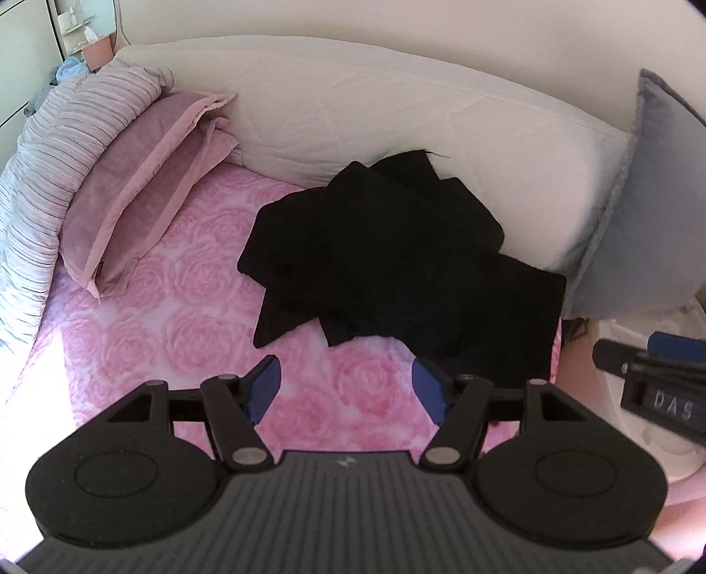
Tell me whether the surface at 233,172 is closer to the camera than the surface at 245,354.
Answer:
No
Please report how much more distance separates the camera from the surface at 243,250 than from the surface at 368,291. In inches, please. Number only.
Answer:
4
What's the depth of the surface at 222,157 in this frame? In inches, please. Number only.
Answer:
26
